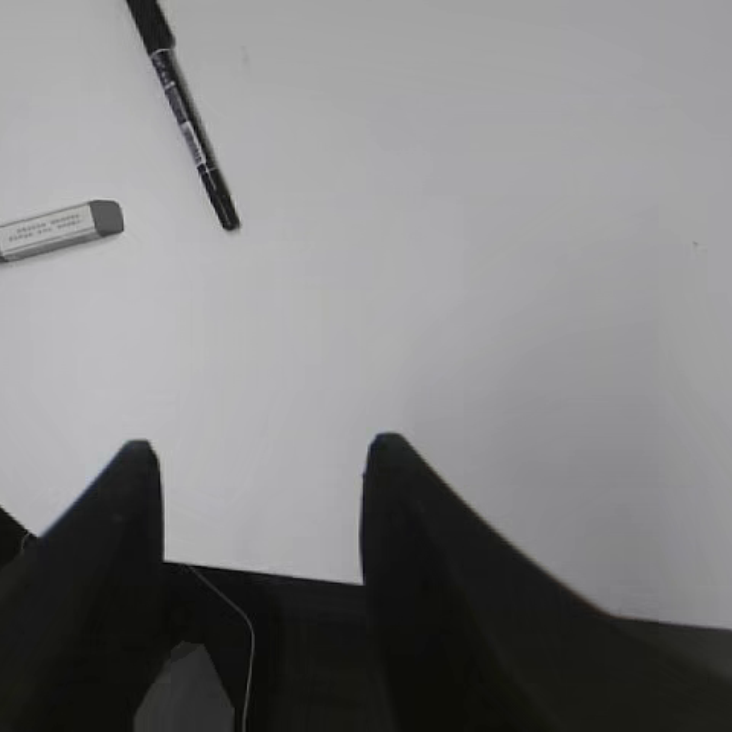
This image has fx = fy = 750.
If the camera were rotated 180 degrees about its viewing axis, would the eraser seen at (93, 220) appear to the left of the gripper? no
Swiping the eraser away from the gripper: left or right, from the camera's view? left
